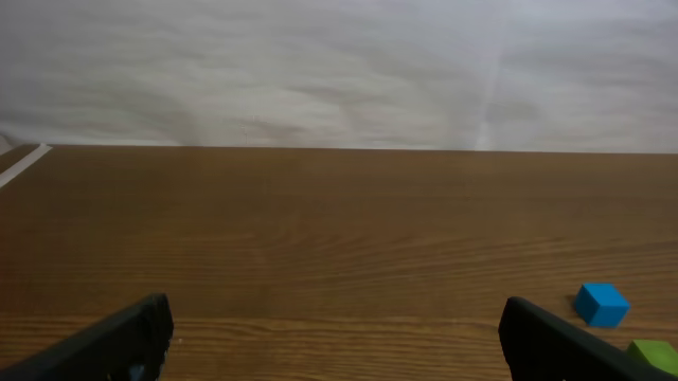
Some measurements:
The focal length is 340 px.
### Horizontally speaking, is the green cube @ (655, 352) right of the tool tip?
Yes.

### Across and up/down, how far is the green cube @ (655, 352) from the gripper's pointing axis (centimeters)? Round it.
The gripper should go 23 cm right and 14 cm down.

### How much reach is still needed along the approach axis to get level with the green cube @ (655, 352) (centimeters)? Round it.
12 cm or so.

